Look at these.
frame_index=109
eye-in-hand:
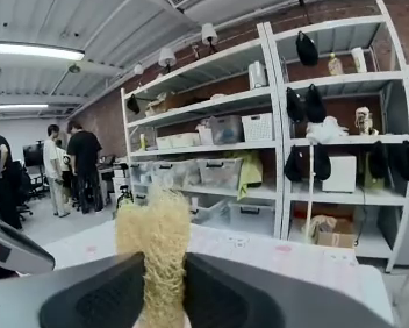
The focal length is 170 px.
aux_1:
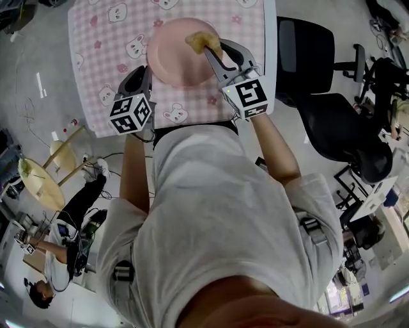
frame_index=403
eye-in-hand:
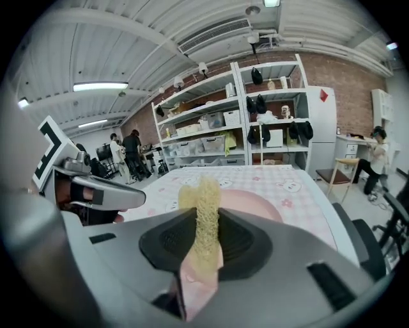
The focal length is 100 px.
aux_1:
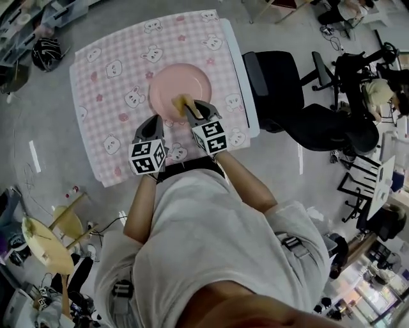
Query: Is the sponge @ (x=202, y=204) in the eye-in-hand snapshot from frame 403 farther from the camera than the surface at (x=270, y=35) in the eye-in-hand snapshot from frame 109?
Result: No
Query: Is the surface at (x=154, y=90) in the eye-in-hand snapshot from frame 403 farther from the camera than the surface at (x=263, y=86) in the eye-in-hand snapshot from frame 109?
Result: Yes
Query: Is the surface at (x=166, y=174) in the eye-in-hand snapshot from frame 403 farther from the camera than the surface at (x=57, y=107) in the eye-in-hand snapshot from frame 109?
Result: No
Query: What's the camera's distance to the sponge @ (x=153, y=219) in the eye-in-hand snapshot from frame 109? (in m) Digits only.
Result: 0.09
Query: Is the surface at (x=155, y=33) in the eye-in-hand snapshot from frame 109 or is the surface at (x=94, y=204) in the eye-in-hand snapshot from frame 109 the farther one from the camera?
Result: surface at (x=94, y=204) in the eye-in-hand snapshot from frame 109
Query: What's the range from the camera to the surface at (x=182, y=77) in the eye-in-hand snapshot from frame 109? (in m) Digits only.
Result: 1.86
